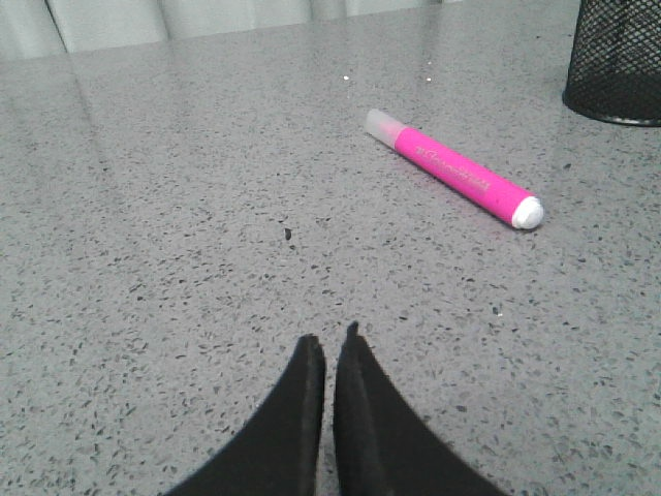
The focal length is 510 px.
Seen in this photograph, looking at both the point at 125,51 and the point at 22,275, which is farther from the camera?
the point at 125,51

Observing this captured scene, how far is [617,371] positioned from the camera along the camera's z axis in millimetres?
159

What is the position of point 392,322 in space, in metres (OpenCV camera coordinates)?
(0.022, 0.035, 0.185)

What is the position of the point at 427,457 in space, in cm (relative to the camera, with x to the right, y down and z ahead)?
(1.3, 3.1, 7.0)

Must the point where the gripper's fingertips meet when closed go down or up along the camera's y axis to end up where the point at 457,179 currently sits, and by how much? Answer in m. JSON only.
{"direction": "up", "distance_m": 0.056}

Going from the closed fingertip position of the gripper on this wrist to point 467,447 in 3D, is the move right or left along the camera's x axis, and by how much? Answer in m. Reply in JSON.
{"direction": "right", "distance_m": 0.039}

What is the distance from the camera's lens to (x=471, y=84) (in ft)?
1.214

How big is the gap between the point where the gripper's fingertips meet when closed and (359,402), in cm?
3.3

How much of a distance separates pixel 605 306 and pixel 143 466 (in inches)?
6.32

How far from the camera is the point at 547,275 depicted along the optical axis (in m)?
0.198

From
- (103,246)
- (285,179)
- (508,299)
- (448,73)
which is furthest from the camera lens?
(448,73)

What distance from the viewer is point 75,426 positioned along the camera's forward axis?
0.162 metres

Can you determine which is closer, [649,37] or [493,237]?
[493,237]

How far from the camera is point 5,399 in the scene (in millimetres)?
174

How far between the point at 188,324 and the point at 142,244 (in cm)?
6.6

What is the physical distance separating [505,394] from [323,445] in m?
0.057

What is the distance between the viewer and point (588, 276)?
19.5 centimetres

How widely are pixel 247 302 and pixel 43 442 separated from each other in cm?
7.9

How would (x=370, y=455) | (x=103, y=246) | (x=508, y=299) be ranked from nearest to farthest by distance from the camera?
(x=370, y=455)
(x=508, y=299)
(x=103, y=246)

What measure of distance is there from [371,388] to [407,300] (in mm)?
107

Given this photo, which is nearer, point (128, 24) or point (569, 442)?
point (569, 442)

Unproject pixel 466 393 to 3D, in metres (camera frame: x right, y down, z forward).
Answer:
(0.042, 0.051, 0.158)

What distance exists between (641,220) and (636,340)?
0.073 metres

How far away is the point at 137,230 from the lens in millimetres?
252

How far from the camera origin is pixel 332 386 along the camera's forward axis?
16.3 centimetres

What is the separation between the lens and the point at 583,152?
273mm

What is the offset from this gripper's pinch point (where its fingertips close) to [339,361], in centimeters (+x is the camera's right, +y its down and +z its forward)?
(0.2, -0.7, -1.7)
